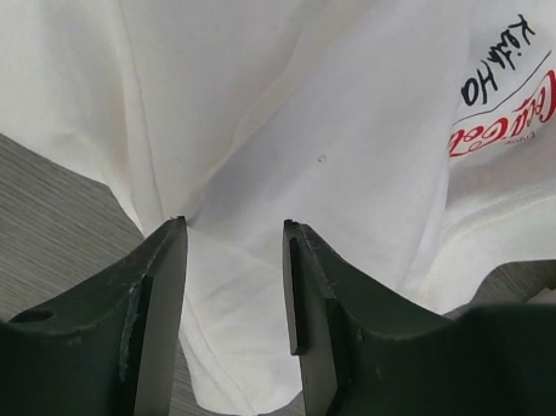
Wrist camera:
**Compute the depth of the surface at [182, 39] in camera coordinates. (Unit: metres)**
0.150 metres.

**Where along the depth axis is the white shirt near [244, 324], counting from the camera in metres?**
0.192 metres.

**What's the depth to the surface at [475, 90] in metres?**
0.178 metres.

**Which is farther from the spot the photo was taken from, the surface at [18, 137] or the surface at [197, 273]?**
The surface at [197, 273].

